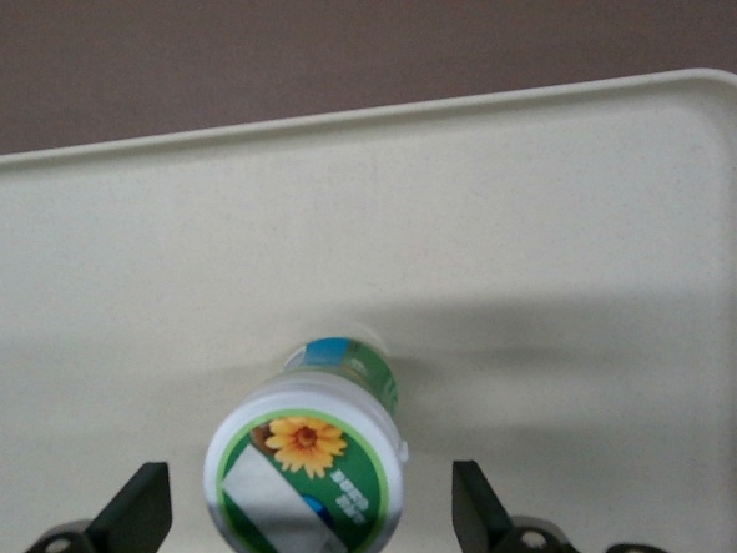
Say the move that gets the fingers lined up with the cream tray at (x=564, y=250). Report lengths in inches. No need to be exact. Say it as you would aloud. four inches right; three inches up
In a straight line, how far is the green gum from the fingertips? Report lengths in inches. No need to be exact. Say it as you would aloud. one inch
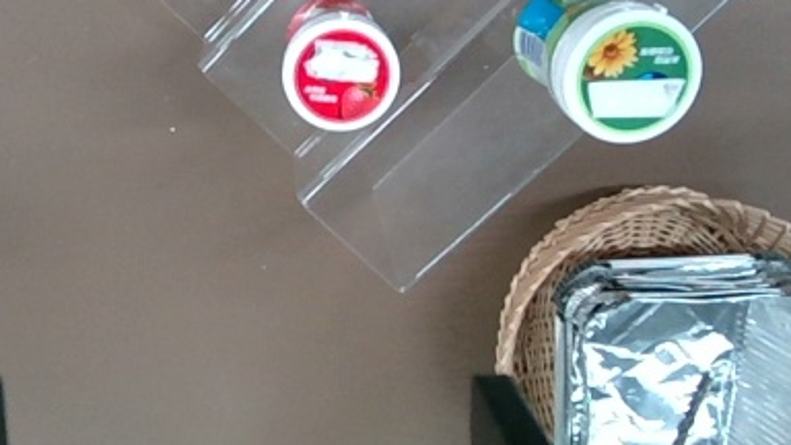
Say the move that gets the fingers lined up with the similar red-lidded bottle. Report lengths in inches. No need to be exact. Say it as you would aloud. one inch right; two inches up
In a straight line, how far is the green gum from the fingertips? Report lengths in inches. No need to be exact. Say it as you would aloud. eight inches
